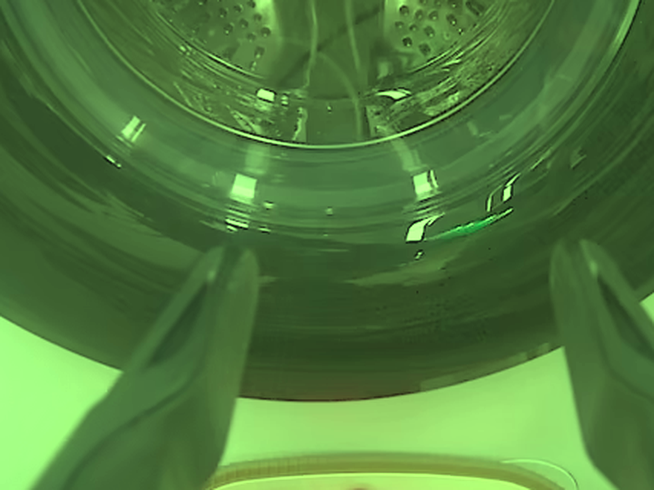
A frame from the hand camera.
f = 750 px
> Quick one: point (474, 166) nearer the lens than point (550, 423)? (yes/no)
Yes
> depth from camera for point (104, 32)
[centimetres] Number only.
37.0
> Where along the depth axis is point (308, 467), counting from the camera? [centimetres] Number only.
49.6
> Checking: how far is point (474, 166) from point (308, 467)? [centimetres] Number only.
22.3
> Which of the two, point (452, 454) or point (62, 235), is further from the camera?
point (452, 454)
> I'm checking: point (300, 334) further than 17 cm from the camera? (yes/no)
Yes
